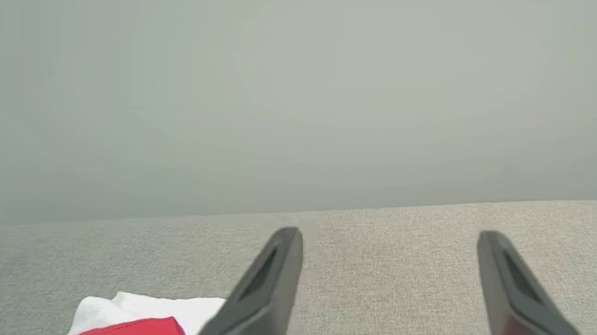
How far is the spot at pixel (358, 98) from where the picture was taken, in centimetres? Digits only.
65.4

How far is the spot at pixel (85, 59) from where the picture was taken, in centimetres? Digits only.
70.6

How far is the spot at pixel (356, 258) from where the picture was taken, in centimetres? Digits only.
39.9

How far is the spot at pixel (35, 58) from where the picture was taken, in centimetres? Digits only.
71.8

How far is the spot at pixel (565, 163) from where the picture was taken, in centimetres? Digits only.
63.6

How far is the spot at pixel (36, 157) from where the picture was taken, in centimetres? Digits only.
80.0

